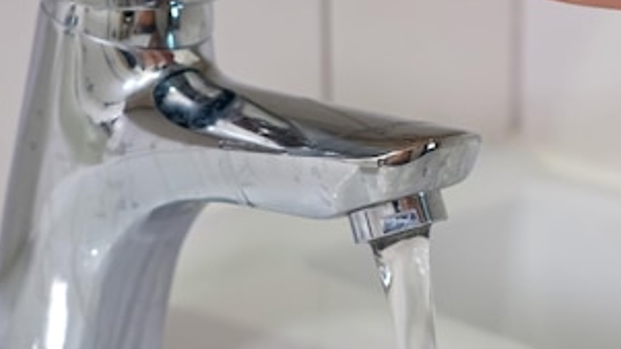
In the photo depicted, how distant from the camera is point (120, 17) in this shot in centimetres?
44

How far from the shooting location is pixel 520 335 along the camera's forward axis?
0.68m

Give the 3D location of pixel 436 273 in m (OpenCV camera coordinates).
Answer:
(0.05, 0.04, 0.66)

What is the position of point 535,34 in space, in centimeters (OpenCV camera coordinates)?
(10, -6, 73)

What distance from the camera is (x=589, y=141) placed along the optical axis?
715 mm

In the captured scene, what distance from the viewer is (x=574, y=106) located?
72 centimetres

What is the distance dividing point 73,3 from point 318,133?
83 mm

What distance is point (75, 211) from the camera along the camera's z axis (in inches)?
18.1

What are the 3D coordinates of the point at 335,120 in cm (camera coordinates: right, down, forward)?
(1, -1, 41)

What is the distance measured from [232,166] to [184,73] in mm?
35

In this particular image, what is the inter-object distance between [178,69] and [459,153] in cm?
9

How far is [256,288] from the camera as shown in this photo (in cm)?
59

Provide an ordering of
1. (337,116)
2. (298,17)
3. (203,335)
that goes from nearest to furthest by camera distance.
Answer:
(337,116) < (203,335) < (298,17)

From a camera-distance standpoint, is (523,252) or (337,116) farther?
(523,252)

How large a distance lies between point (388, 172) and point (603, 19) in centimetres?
34

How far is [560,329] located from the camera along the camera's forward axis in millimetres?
674

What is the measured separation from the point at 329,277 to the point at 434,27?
15 centimetres

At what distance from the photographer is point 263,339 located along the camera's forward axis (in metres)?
0.55

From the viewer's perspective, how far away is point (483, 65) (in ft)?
2.37

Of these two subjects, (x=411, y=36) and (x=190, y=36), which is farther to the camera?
(x=411, y=36)

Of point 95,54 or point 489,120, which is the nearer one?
point 95,54

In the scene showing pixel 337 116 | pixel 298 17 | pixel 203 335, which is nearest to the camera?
pixel 337 116

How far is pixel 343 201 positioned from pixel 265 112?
4 cm
